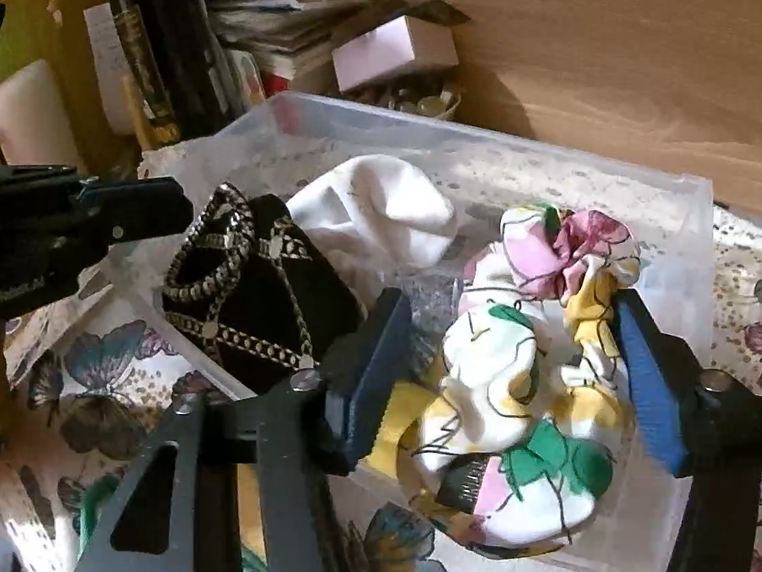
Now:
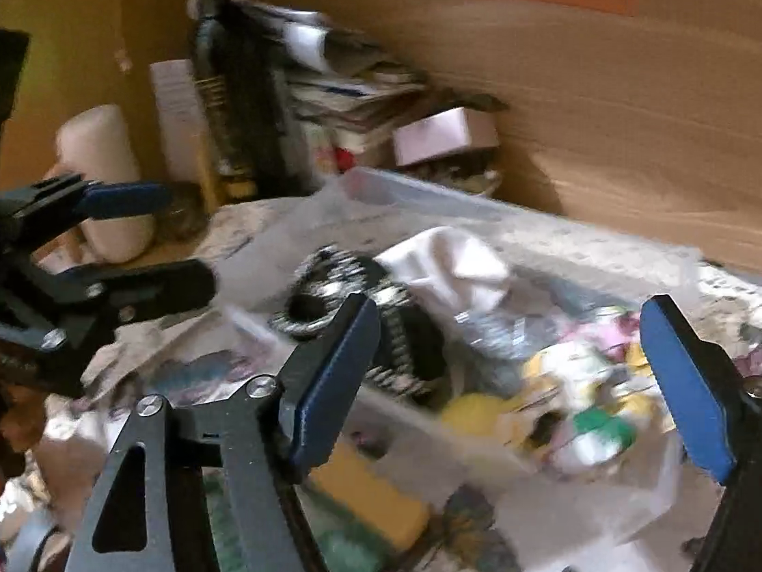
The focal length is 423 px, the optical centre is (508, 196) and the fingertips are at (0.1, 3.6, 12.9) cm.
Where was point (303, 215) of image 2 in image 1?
[223, 154]
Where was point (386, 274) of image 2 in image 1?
[282, 218]
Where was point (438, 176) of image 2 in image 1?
[384, 100]
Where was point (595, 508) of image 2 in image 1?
[565, 537]
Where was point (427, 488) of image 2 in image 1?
[344, 503]
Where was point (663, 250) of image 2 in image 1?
[661, 186]
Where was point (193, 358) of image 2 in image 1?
[108, 331]
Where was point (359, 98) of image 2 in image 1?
[288, 15]
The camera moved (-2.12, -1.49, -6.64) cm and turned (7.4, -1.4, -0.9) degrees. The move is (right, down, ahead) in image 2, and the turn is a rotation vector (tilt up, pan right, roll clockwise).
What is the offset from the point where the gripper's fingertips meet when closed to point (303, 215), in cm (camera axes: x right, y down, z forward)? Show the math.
Same point in image 1: (223, 154)
Lens distortion: too large to triangulate
Estimated depth ≈ 29.5 cm
Right of the camera ≈ -15.6 cm
Down from the camera ≈ 1.4 cm
Offset = (right, down, depth) − fingertips = (-15.6, 1.4, 29.5) − (0.1, 3.6, 12.9) = (-15.7, -2.2, 16.6) cm
Between the fingers? no
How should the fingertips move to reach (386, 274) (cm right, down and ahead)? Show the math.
Same point in image 1: (282, 218)
Lens distortion: too large to triangulate
Estimated depth ≈ 21.2 cm
Right of the camera ≈ -6.4 cm
Down from the camera ≈ 4.1 cm
Offset = (right, down, depth) − fingertips = (-6.4, 4.1, 21.2) − (0.1, 3.6, 12.9) = (-6.5, 0.5, 8.3) cm
Between the fingers? no
